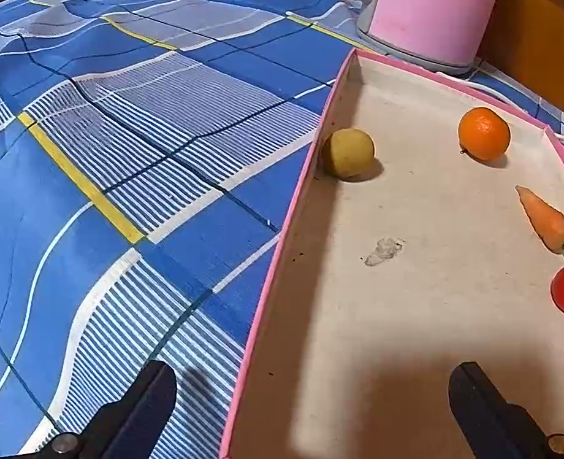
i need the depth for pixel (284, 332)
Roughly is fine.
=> Close to 13cm.
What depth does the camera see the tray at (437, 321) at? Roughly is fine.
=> It's about 14cm away.
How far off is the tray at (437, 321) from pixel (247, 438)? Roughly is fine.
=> About 9cm apart.
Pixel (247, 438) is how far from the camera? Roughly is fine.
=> It's roughly 10cm from the lens.
